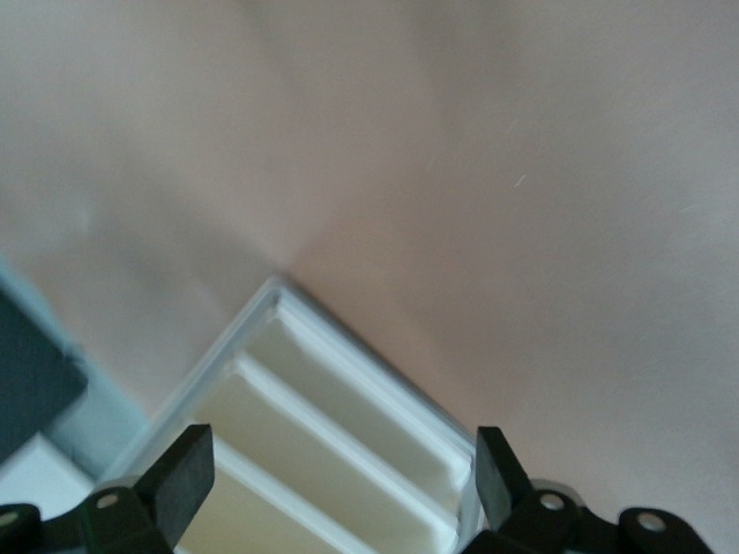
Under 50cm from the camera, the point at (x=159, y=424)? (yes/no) Yes.
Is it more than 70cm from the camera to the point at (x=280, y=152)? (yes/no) No.
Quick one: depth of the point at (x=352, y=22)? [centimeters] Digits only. 26.8
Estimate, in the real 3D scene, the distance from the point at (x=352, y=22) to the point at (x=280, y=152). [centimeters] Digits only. 11.1
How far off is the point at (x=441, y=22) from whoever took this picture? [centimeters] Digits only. 25.0
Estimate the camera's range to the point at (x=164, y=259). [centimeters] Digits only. 47.2
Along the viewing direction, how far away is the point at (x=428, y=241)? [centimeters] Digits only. 33.9
